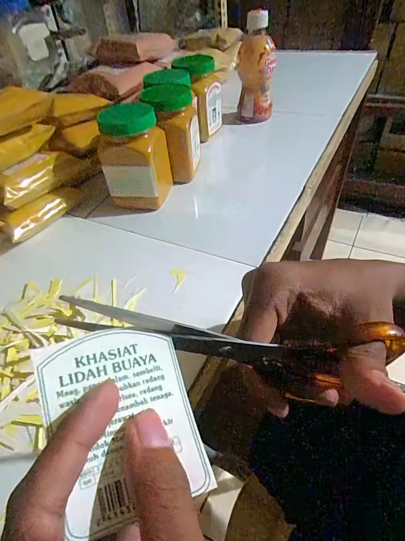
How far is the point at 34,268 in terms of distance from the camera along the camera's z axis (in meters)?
0.38

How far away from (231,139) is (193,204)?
13.1 centimetres

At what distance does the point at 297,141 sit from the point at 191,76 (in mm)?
298

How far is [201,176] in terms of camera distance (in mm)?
601

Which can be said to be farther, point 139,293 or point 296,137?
point 296,137

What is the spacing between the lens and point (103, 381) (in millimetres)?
128

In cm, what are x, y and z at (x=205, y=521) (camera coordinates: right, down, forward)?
(0.7, 60.7, 74.3)

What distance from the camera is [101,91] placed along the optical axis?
0.53 m

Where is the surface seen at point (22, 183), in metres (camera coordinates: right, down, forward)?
(-0.206, -0.099, 0.370)

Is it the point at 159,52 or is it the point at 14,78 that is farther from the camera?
the point at 14,78

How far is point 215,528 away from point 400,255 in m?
1.24

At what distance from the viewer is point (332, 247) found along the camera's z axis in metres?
1.42

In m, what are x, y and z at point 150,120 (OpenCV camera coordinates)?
(-0.060, -0.172, 0.383)

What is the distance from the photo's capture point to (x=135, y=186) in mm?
388

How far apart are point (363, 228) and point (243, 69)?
1210 millimetres

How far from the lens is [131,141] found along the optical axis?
1.182 feet

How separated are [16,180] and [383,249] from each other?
4.733 ft

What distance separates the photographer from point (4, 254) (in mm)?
365

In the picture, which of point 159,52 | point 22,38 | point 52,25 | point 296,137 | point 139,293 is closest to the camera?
point 139,293

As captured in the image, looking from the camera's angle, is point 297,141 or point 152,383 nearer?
point 152,383

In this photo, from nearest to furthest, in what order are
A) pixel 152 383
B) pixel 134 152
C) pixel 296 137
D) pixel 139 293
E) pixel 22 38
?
1. pixel 152 383
2. pixel 139 293
3. pixel 134 152
4. pixel 296 137
5. pixel 22 38

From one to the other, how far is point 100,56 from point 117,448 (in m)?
0.65

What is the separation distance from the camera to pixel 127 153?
0.36 meters
